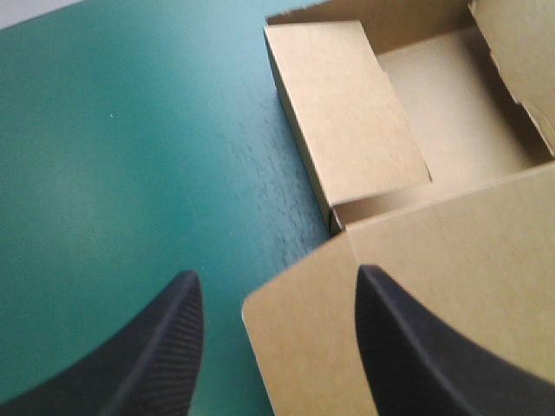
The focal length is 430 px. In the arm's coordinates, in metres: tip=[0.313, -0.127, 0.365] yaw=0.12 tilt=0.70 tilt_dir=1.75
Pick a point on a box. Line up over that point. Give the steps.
Box: at (436, 116)
Where the gripper would land: (296, 325)
Error right in the picture ≈ 0.154 m
Error up in the picture ≈ 0.203 m
Picture right, in the arm's axes = (cos(yaw), sin(yaw)) = (cos(0.12), sin(0.12)) = (0.993, 0.120)
Picture up, in the arm's axes = (-sin(yaw), cos(yaw)) = (-0.120, 0.993)
Move = error right × picture right + error up × picture up = 0.154 × (0.993, 0.120) + 0.203 × (-0.120, 0.993) = (0.129, 0.220) m
Target = tip + move = (0.313, -0.127) + (0.129, 0.220) = (0.442, 0.093) m
Length of the move = √(0.129² + 0.220²) = 0.255 m
Lined up to begin with (within 0.02 m)? 0.255 ≥ 0.02, so no
